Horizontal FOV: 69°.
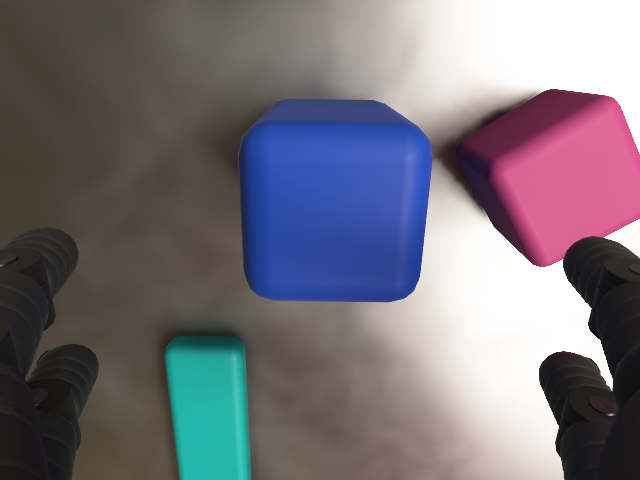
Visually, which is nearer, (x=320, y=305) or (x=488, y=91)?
(x=488, y=91)

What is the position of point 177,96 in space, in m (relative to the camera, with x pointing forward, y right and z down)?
(0.202, -0.062, -0.062)

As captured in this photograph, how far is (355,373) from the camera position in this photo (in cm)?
25.5

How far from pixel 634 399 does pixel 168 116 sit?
194mm

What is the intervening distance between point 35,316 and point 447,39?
0.588 feet

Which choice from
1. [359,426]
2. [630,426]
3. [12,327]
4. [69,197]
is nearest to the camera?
[630,426]

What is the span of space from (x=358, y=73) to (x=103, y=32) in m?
0.11

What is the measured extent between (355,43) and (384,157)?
0.310ft

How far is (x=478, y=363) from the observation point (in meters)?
0.25

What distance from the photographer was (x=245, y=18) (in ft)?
0.63

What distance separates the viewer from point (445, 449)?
27.4 centimetres

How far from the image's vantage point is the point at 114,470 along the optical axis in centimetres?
28.0

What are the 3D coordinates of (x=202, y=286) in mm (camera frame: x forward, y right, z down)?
(235, -59, 24)

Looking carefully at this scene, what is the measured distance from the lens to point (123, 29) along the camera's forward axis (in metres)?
0.19

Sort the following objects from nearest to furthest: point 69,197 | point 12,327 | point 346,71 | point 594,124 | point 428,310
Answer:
point 12,327
point 594,124
point 346,71
point 69,197
point 428,310

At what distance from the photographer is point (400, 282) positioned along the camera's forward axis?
0.443 feet

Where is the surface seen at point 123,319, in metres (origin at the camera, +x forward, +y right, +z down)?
(0.242, -0.102, 0.041)

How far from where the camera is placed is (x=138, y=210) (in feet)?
0.72

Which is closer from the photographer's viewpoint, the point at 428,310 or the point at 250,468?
the point at 428,310

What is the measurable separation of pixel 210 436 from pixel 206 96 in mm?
173

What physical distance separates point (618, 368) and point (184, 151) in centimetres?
18.3

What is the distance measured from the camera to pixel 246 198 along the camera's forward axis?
0.13m

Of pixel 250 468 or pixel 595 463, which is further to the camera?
pixel 250 468
